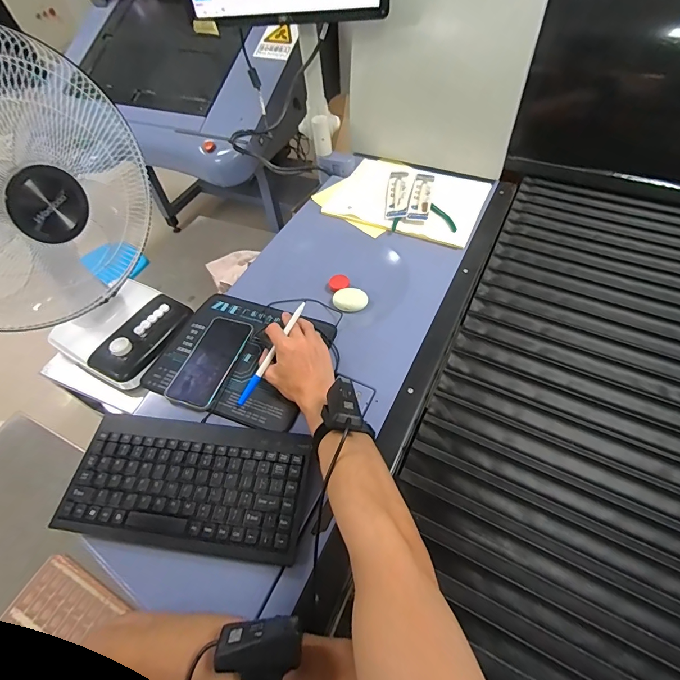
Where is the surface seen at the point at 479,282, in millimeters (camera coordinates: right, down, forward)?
(250, -103, 664)

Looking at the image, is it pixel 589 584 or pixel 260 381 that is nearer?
pixel 589 584

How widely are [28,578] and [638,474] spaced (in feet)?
3.210

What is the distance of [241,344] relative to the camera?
58.8 centimetres

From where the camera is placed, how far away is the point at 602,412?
1.663 ft

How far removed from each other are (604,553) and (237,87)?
1641mm

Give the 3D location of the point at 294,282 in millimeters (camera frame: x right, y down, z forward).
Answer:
(-87, -108, 701)

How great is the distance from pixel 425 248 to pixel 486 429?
1.205 feet

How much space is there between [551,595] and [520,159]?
0.806 m

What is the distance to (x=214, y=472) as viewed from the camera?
45.8 cm

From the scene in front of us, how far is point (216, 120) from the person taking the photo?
135.2cm

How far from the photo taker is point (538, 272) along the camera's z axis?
2.224ft

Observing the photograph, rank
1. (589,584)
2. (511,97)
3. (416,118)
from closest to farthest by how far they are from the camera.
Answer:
(589,584), (511,97), (416,118)

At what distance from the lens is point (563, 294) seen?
62.9 centimetres

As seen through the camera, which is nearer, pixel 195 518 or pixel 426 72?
pixel 195 518

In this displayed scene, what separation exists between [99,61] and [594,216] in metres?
1.993

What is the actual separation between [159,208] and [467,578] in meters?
2.276

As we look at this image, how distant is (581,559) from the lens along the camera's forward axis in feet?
1.348

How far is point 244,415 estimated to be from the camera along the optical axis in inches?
20.79

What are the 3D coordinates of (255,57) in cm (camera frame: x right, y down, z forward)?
(-31.4, -105.7, 138.4)

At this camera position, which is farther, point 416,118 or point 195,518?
point 416,118

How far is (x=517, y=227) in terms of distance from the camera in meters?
0.737

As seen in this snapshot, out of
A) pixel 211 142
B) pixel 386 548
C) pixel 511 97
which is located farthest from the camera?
pixel 211 142
